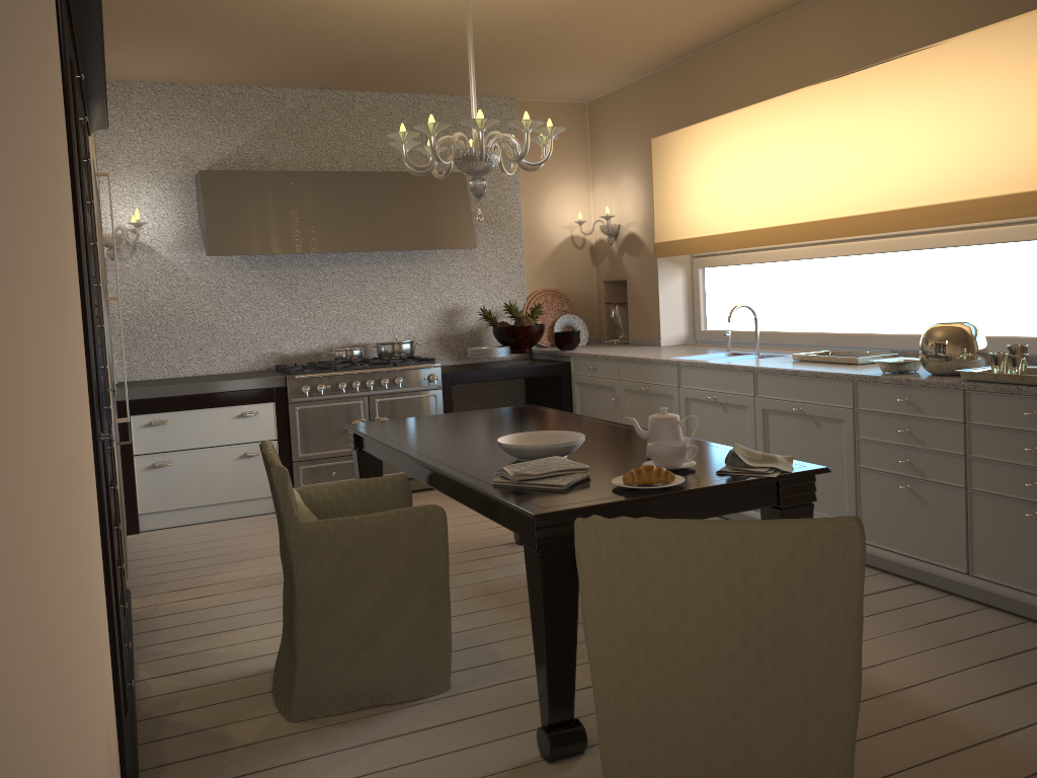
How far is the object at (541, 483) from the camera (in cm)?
252.3
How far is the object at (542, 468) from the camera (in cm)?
255.8
